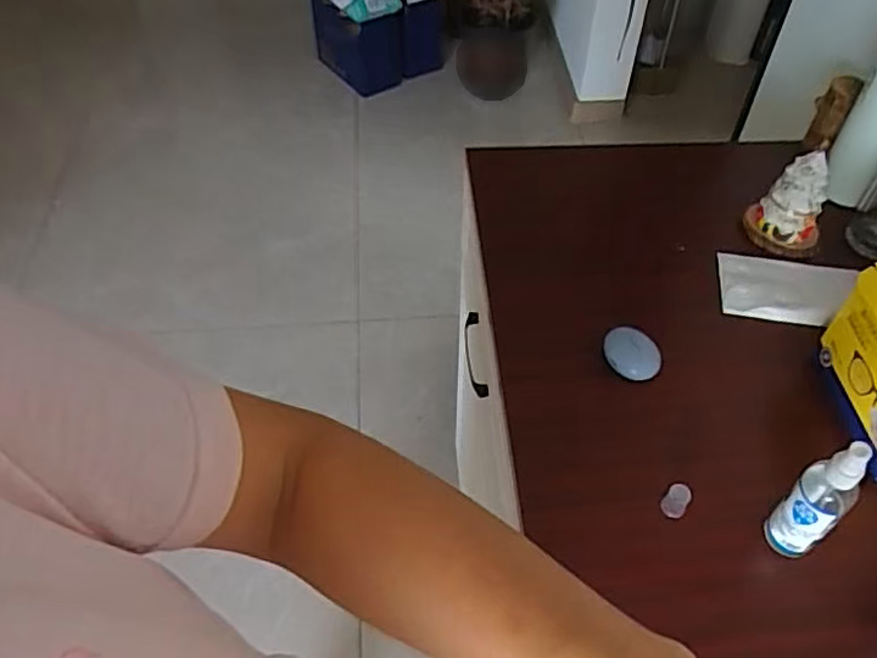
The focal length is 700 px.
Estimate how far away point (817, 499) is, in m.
0.515
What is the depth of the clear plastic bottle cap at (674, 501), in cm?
58.6
